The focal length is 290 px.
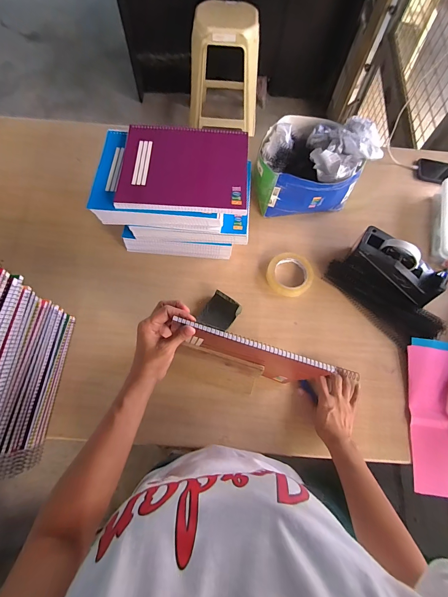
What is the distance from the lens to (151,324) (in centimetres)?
41.4

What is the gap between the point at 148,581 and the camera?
19.9cm

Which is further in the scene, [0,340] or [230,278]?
[230,278]

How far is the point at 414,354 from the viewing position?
641mm

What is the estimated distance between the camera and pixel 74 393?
0.620m

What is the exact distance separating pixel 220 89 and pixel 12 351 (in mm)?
2629

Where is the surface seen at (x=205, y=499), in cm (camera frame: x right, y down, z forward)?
(-1.6, 17.1, 24.9)

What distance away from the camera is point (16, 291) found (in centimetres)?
44.3

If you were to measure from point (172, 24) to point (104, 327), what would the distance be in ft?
7.647

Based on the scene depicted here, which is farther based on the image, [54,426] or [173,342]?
[54,426]

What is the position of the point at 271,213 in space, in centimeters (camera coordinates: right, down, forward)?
(12.4, -22.0, 76.0)

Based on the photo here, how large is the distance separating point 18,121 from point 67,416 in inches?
33.71

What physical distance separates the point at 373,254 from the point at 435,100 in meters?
0.838

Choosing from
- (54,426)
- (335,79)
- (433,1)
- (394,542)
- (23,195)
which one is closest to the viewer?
(394,542)

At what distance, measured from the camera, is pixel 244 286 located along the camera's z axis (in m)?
0.694

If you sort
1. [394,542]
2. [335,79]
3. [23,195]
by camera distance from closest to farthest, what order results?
[394,542], [23,195], [335,79]

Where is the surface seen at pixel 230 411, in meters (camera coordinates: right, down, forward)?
(0.013, 0.231, 0.600)

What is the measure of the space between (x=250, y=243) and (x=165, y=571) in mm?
637

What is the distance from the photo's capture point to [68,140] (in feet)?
2.838

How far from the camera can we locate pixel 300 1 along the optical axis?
1.793 meters

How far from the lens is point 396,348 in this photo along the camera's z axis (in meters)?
0.653

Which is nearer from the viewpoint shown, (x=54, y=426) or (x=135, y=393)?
(x=135, y=393)

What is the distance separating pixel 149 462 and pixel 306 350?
0.399 metres
